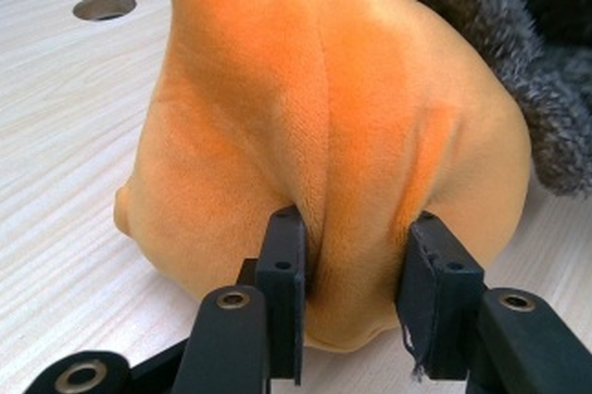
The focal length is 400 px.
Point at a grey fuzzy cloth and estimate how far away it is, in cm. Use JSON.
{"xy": [585, 57], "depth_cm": 13.7}
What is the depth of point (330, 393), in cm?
14.3
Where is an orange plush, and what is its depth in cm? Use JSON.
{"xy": [334, 110], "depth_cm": 9.0}
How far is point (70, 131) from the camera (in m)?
0.23
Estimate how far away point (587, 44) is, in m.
0.14
